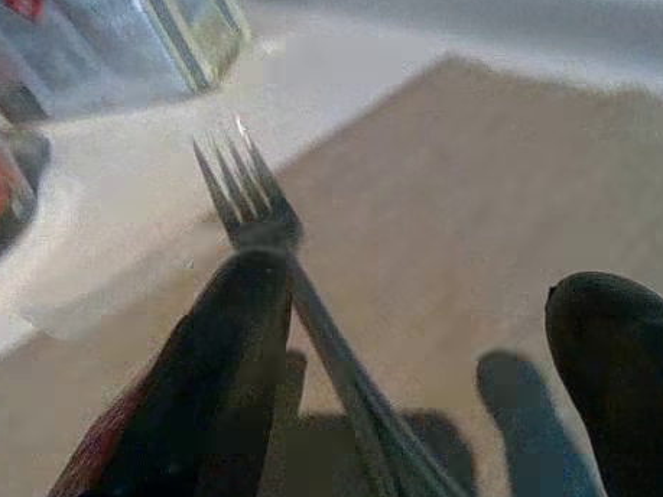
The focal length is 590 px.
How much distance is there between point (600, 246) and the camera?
6.54 inches

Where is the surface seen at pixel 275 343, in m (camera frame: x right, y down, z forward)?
(-0.009, 0.015, 0.095)

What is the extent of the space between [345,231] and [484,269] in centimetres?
5.3

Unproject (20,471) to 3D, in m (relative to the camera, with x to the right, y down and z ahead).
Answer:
(-0.083, 0.060, 0.164)

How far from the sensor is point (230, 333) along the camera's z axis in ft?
0.252

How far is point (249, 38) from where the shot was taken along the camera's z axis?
368 millimetres

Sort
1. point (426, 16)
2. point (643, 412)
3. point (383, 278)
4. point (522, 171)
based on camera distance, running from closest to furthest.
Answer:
1. point (643, 412)
2. point (383, 278)
3. point (522, 171)
4. point (426, 16)

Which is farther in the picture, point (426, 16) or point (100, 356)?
point (426, 16)

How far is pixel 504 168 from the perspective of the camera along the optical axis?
0.205 m

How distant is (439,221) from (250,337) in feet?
0.412

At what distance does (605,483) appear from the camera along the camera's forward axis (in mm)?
84

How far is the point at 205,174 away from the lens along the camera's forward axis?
26.1 centimetres

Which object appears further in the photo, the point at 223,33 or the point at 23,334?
the point at 223,33

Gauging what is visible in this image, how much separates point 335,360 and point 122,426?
0.326 ft

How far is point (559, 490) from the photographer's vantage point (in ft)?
0.395

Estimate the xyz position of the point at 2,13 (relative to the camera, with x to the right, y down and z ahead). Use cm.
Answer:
(-16.5, -11.8, 30.4)

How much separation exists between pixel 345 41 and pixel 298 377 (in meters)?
0.230

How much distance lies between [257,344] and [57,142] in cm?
29.8

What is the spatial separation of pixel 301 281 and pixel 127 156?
15.2cm

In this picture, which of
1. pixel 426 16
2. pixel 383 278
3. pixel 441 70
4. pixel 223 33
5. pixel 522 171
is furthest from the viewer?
pixel 223 33

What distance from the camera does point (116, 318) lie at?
202mm

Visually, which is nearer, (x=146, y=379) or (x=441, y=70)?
(x=146, y=379)

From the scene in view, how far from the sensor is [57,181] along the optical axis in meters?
0.298
